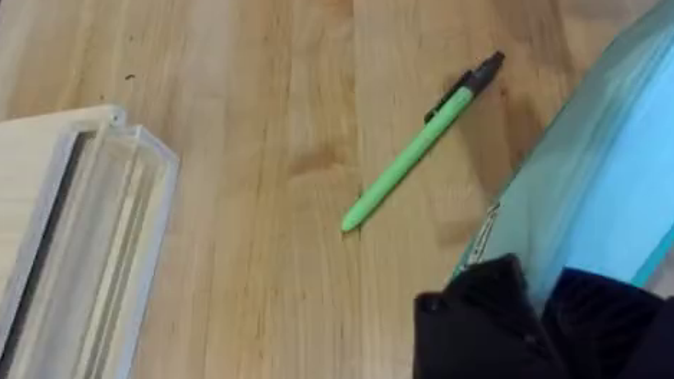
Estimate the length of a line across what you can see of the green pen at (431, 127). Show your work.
Actual size ≈ 14.7 cm
Endpoints: (342, 226), (500, 51)
Apparent size = √((500 - 342)² + (226 - 51)²) = 236 px
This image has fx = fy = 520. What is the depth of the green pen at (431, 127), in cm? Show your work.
Depth = focal length × actual size / apparent size = 520 × 14.7 / 236 = 32.4 cm
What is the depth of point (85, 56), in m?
0.41
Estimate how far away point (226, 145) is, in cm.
35.1
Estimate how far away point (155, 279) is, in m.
0.32
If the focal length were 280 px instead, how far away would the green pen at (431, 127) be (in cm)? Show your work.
Depth = focal length × actual size / apparent size = 280 × 14.7 / 236 = 17.4 cm
